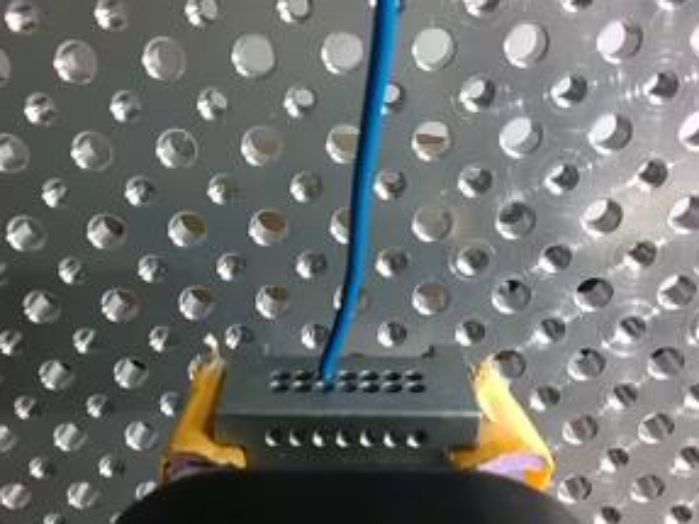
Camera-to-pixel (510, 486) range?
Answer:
Maybe 8.0 cm.
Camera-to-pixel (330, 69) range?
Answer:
Maybe 16.6 cm.
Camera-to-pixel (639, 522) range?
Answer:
Maybe 21.2 cm.
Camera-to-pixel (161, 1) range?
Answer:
Maybe 16.1 cm.
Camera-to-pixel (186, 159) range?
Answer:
Maybe 17.5 cm.
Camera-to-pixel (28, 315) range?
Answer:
Maybe 19.0 cm.
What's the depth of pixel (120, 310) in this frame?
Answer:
The depth is 19.2 cm.
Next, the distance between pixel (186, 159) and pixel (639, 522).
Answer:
~16.2 cm
